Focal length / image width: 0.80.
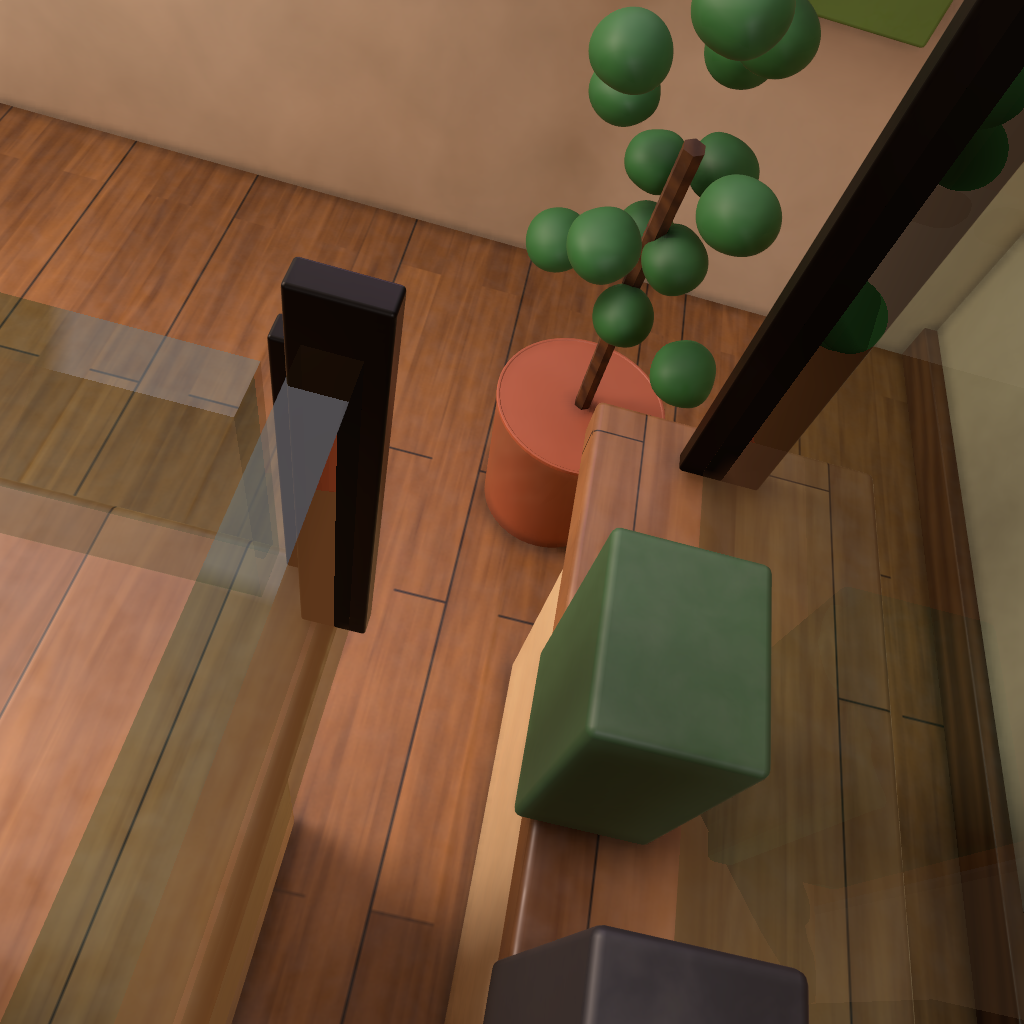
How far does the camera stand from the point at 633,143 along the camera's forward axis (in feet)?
4.520

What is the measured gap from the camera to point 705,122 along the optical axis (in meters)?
2.067

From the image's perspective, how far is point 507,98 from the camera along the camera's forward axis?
2.107m

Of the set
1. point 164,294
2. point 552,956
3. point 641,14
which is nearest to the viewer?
point 552,956

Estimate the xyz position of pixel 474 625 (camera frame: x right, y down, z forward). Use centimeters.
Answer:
(-8.2, 25.0, 182.0)

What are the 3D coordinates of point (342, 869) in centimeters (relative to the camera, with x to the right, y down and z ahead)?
(-31.1, 65.6, 151.9)

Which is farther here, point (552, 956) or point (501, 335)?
point (501, 335)

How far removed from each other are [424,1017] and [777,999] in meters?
1.173

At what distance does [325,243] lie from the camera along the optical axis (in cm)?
234.1

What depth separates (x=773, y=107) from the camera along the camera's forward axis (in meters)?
2.006

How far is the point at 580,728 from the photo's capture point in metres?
0.604

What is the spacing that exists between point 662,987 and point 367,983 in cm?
117.6

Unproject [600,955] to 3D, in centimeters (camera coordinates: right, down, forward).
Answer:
(4.9, 24.4, 45.5)

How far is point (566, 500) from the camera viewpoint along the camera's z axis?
1745 mm

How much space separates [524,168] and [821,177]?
0.778 m

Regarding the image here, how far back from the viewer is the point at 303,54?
2106 mm

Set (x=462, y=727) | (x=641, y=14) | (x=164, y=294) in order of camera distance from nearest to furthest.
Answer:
(x=641, y=14) < (x=462, y=727) < (x=164, y=294)

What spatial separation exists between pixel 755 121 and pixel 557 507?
1111 millimetres

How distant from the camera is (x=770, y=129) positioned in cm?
205.2

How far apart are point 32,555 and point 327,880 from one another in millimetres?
998

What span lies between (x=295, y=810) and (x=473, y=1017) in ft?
1.828

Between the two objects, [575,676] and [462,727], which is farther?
[462,727]
